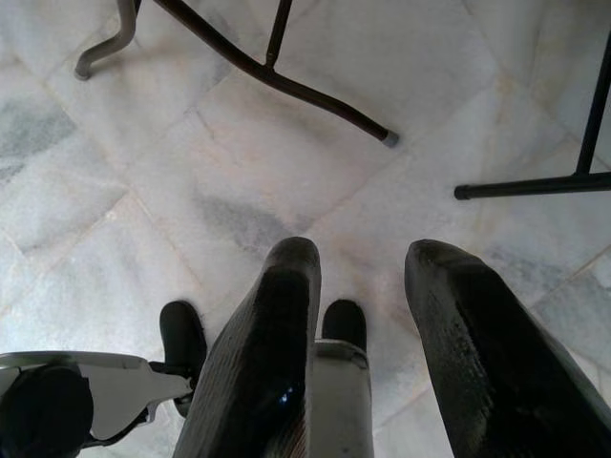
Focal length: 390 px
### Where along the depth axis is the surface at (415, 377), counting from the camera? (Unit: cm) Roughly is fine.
Relative to the camera, the surface at (415, 377) sits at a depth of 61 cm.

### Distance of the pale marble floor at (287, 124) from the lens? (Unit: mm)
In camera coordinates, the pale marble floor at (287, 124) has a depth of 693 mm.

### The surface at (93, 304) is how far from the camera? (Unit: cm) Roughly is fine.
The surface at (93, 304) appears at a camera distance of 70 cm.

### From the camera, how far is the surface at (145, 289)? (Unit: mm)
Looking through the camera, the surface at (145, 289) is about 692 mm away.

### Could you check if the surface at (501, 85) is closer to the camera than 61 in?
yes

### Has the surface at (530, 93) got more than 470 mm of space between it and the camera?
yes

